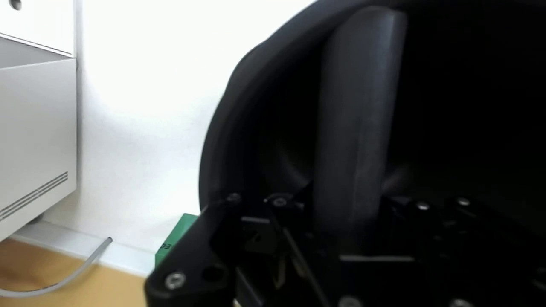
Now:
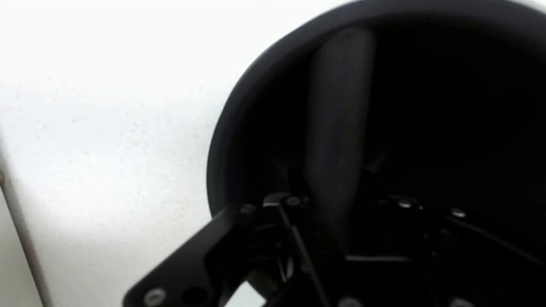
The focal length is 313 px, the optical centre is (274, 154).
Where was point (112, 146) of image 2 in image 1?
[157, 67]
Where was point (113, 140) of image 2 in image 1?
[159, 63]
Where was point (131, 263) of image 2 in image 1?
[144, 151]
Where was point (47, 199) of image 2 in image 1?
[101, 90]
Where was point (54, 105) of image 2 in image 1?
[127, 28]
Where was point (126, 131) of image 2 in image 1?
[169, 60]
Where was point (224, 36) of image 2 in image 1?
[251, 18]
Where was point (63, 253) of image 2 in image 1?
[100, 131]
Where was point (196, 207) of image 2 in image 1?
[200, 125]
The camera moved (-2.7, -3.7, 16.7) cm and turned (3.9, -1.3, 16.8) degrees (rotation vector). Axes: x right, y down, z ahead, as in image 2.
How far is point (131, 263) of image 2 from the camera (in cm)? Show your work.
Match in image 1: (144, 151)
Lens distortion: small
Without the rotation = (144, 151) rotated by (-3.9, 1.3, -16.8) degrees = (159, 209)
Parallax in y = 209 − 263 = -54 px
Pixels from centre = 209 − 154 = 55 px
Depth = (focal length × move down − pixels from centre × move ahead) ÷ parallax = (313 × (-3.7) − 55 × 16.7) ÷ (-54) = (-1158.1 − 918.5) ÷ (-54) = -2076.6 ÷ (-54) = 38.5 cm
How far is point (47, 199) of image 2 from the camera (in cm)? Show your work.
Match in image 1: (101, 90)
Lens distortion: small
Without the rotation = (101, 90) rotated by (-3.9, 1.3, -16.8) degrees = (103, 163)
Parallax in x = 103 − 47 = 56 px
Pixels from centre = 103 − 274 = -171 px
Depth = (focal length × move right − pixels from centre × move ahead) ÷ parallax = (313 × (-2.7) − (-171) × 16.7) ÷ 56 = (-845.1 − (-2855.7)) ÷ 56 = 2010.6 ÷ 56 = 35.9 cm
